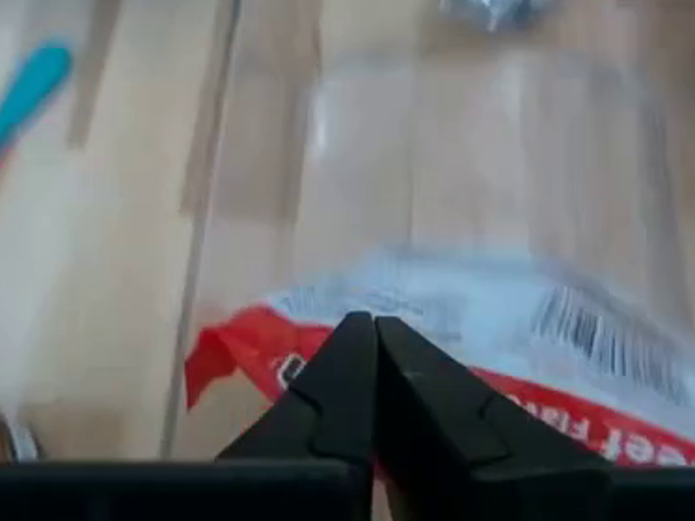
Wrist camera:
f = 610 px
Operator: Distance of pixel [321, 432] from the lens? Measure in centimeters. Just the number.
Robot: 6.4
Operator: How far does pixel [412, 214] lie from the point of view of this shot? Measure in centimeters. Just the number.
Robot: 23.3
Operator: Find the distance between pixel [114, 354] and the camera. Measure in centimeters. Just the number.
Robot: 21.4
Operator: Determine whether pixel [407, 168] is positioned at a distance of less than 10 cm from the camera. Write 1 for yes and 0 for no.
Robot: 0
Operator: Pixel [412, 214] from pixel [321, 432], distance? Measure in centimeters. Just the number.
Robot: 17.5
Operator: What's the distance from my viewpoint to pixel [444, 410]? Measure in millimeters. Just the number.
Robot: 70
